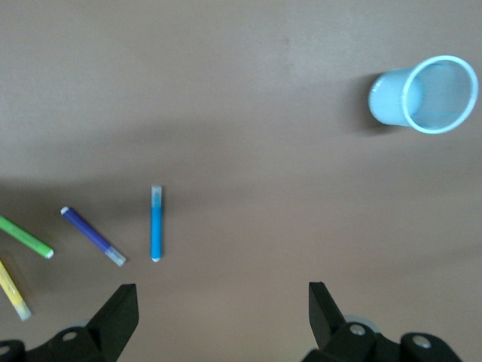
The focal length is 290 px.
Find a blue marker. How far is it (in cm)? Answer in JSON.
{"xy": [156, 223], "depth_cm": 47.8}
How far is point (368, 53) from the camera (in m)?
0.419
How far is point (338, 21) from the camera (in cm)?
40.6
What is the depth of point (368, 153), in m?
0.461
